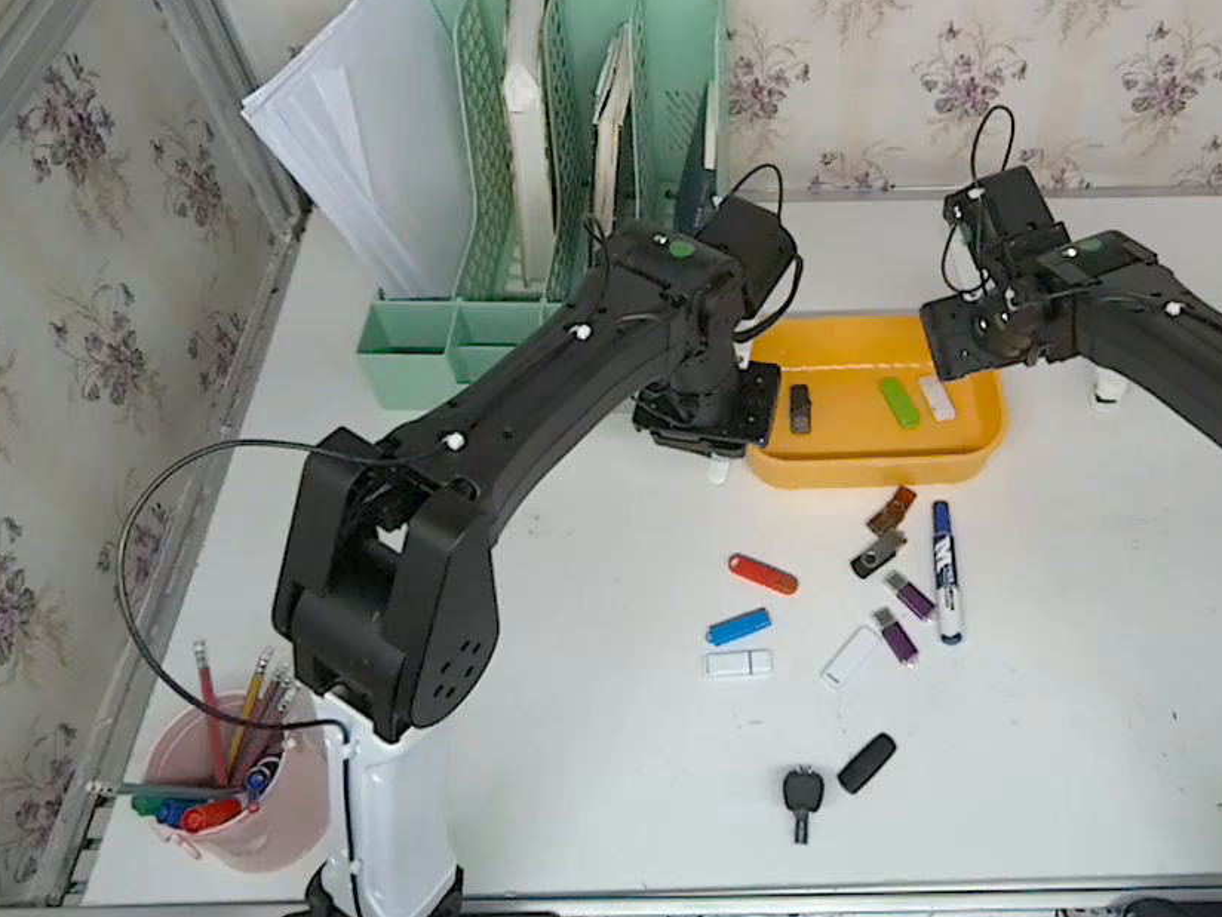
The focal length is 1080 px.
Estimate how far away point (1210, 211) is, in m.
1.261
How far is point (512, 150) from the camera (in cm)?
98.6
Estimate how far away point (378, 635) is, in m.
0.507
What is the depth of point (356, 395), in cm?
103.7
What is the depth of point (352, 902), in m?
0.609
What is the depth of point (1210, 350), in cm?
60.5
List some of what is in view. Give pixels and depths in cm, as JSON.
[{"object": "blue usb drive", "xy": [754, 623], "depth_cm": 91.2}, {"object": "black oval usb drive", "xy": [881, 747], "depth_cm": 84.6}, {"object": "white paper stack", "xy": [374, 110], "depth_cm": 96.0}, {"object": "small white usb drive", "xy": [718, 664], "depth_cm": 88.2}, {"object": "red usb drive", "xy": [757, 570], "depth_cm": 94.5}, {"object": "white book in organizer", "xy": [525, 92], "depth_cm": 94.5}]
